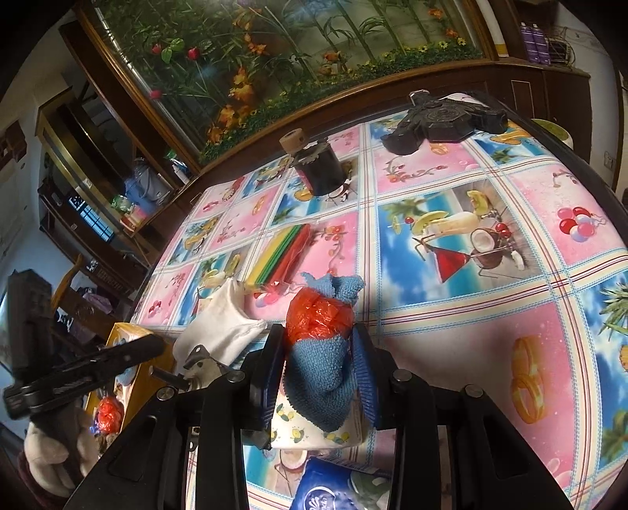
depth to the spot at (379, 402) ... 2.6 inches.
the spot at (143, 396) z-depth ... 7.9 inches.
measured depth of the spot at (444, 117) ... 9.8 inches.
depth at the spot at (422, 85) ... 30.3 inches.
